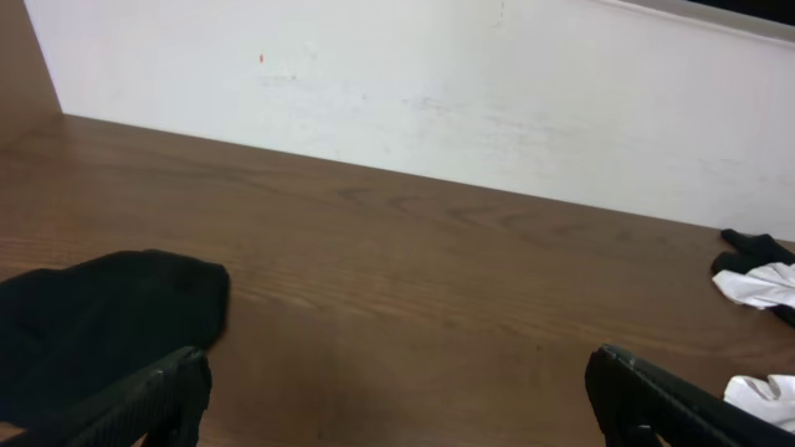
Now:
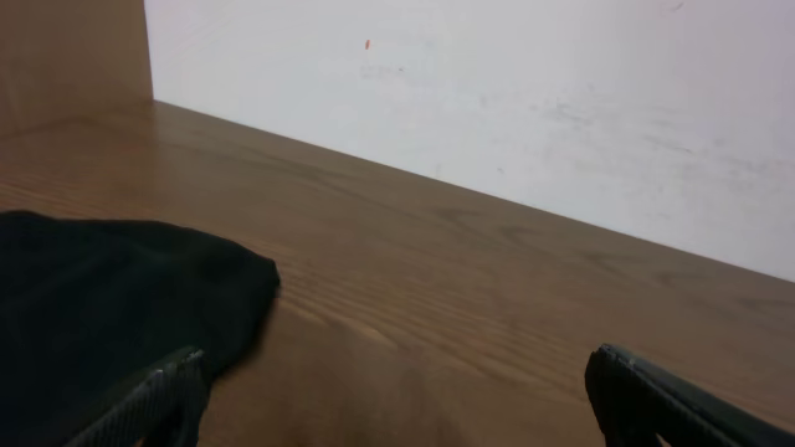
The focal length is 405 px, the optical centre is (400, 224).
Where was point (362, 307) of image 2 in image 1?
[289, 284]
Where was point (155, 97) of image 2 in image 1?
[64, 111]
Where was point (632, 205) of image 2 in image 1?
[486, 166]
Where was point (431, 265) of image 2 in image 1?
[336, 242]
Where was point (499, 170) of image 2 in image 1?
[386, 149]
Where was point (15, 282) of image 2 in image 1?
[59, 320]
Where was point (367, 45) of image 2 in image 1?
[261, 59]
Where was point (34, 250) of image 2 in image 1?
[59, 296]
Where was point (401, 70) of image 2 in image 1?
[294, 77]
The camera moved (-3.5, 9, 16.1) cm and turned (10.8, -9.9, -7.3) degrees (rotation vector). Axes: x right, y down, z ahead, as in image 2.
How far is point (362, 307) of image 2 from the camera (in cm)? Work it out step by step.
Same point in image 1: (289, 284)
Lens distortion: small
Corrected for the turn = (289, 284) rotated by (-10.8, 9.9, 7.3) degrees = (347, 351)
Parallax in y = 351 − 307 = 44 px
Pixels from centre = 351 − 224 = 127 px
Depth = (focal length × move down − pixels from centre × move ahead) ÷ parallax = (405 × 9 − 127 × 16.1) ÷ 44 = (3645 − 2044.7) ÷ 44 = 1600.3 ÷ 44 = 36.4 cm
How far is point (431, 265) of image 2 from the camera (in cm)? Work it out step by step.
Same point in image 1: (336, 242)
Lens distortion: small
Corrected for the turn = (336, 242) rotated by (-10.8, 9.9, 7.3) degrees = (399, 315)
Parallax in y = 315 − 265 = 50 px
Pixels from centre = 315 − 224 = 91 px
Depth = (focal length × move down − pixels from centre × move ahead) ÷ parallax = (405 × 9 − 91 × 16.1) ÷ 50 = (3645 − 1465.1) ÷ 50 = 2179.9 ÷ 50 = 43.6 cm
